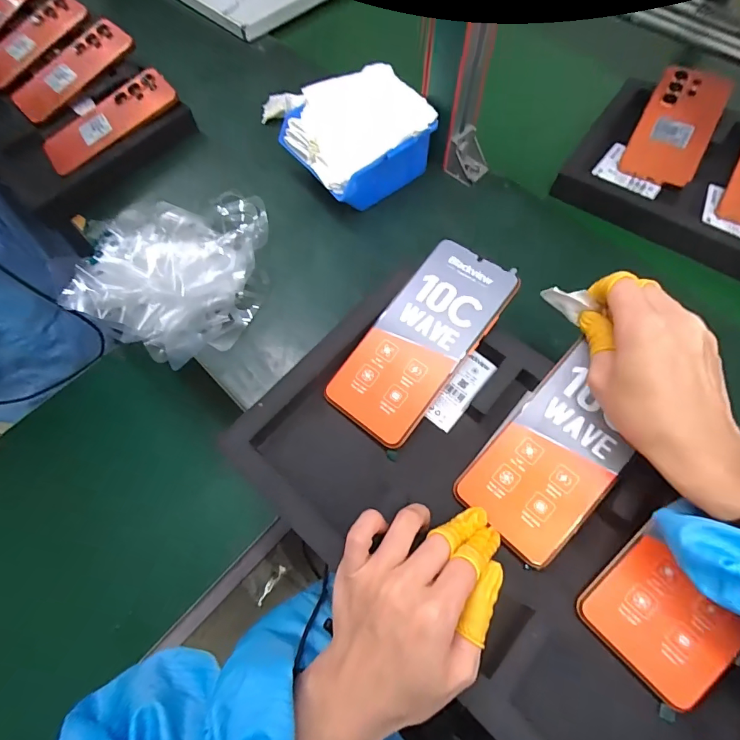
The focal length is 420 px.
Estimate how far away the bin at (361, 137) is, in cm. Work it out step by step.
Edge pixels: (271, 95), (381, 201)
Physical span across the line of sight ≈ 17.0 cm
Apparent span = sqrt((381 - 271)^2 + (201 - 95)^2) = 153 px
Distance = focal length * physical span / apparent span = 420 * 17.0 / 153 = 46.7 cm
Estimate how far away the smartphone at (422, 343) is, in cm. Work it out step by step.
Edge pixels: (483, 258), (357, 425)
Physical span across the line of sight ≈ 16.8 cm
Apparent span = sqrt((483 - 357)^2 + (425 - 258)^2) = 209 px
Distance = focal length * physical span / apparent span = 420 * 16.8 / 209 = 33.8 cm
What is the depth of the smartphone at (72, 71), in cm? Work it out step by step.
Edge pixels: (22, 114), (123, 30)
Physical span across the line of sight ≈ 17.4 cm
Apparent span = sqrt((123 - 22)^2 + (114 - 30)^2) = 131 px
Distance = focal length * physical span / apparent span = 420 * 17.4 / 131 = 55.8 cm
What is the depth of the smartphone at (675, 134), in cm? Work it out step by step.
Edge pixels: (701, 70), (651, 181)
Physical span across the line of sight ≈ 14.4 cm
Apparent span = sqrt((701 - 651)^2 + (181 - 70)^2) = 122 px
Distance = focal length * physical span / apparent span = 420 * 14.4 / 122 = 49.6 cm
